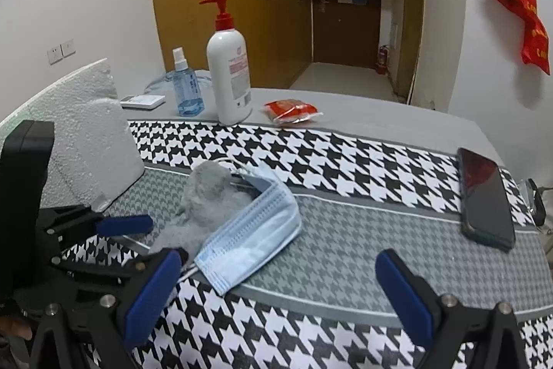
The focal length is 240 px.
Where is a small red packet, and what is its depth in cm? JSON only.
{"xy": [284, 110], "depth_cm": 33.4}
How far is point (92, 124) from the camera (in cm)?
18.9
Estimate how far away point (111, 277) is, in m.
0.109
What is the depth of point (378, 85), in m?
2.617
